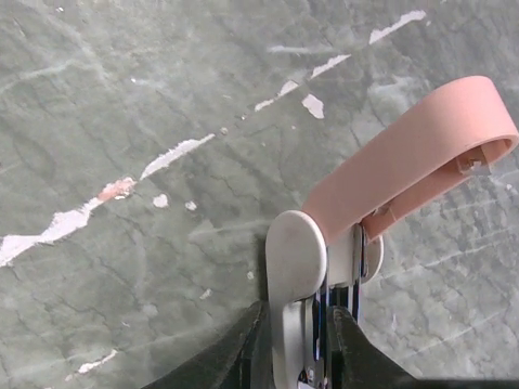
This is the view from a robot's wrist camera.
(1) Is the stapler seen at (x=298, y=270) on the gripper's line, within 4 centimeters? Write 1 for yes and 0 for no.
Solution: 1
